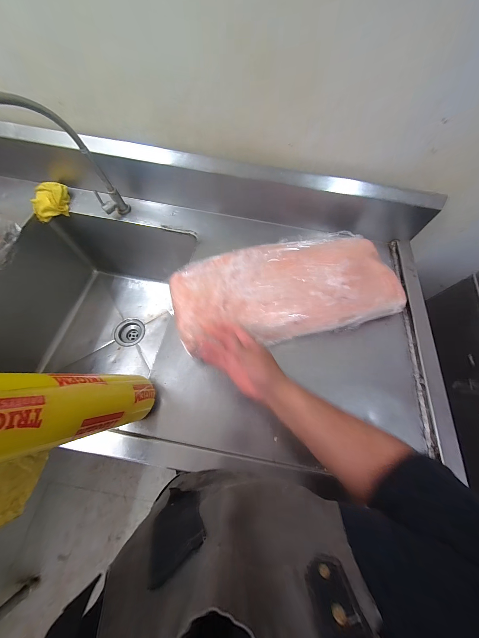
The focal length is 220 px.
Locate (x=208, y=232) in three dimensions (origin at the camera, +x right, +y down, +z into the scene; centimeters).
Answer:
(-9.6, -26.5, 66.0)

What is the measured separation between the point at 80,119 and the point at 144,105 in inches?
7.12

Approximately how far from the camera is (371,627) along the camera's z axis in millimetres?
131

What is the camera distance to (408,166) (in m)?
0.520

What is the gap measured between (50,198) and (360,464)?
984 millimetres

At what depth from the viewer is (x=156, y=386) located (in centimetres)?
47.2

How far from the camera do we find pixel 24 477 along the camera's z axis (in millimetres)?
762

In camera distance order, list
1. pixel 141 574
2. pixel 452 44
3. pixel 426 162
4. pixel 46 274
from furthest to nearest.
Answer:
pixel 46 274, pixel 426 162, pixel 452 44, pixel 141 574

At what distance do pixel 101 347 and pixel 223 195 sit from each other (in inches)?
27.79

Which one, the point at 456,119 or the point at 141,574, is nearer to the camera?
the point at 141,574

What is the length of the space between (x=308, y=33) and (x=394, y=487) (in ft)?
2.606

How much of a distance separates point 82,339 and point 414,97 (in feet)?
3.942

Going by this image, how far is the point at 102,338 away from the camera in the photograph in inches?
32.86

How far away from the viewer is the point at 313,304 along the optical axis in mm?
493

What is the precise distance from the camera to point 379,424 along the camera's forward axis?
450 mm

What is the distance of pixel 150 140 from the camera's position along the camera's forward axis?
586 mm

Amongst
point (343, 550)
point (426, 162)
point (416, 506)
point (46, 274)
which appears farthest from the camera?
point (46, 274)

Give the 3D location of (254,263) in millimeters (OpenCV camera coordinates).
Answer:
(38, -141, 548)

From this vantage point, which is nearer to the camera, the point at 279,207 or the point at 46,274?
the point at 279,207

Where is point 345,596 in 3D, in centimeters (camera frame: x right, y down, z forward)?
(7.3, 19.0, 14.7)

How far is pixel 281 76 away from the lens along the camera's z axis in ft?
1.515

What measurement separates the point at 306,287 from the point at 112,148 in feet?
1.911

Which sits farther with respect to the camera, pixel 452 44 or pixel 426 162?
pixel 426 162
